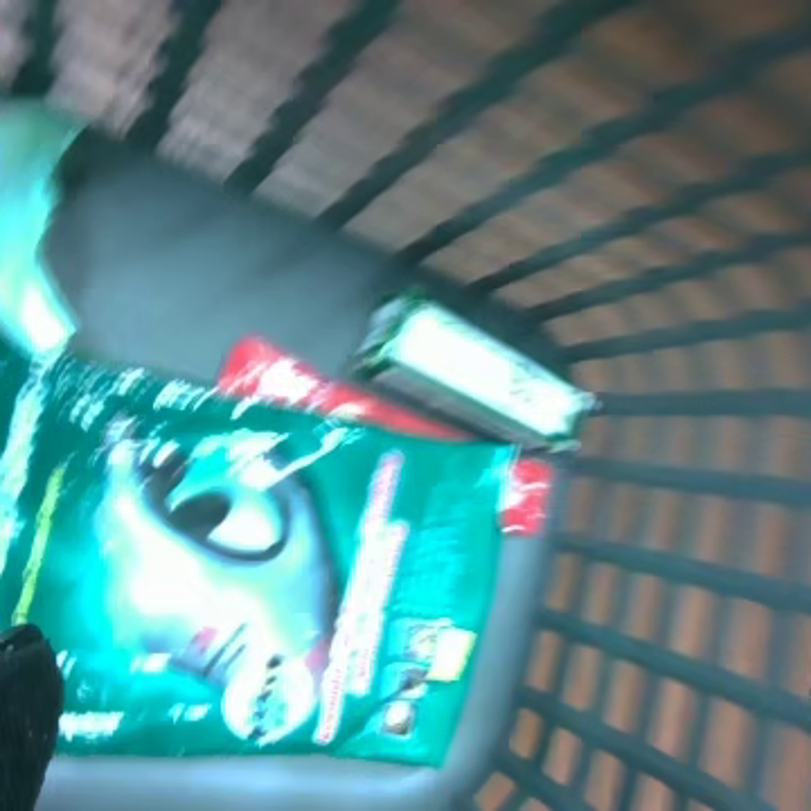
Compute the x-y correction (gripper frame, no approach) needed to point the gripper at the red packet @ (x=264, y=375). 6.7 centimeters left; 4.1 centimeters down
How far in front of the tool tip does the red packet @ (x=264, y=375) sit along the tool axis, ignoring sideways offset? 18.9 centimeters
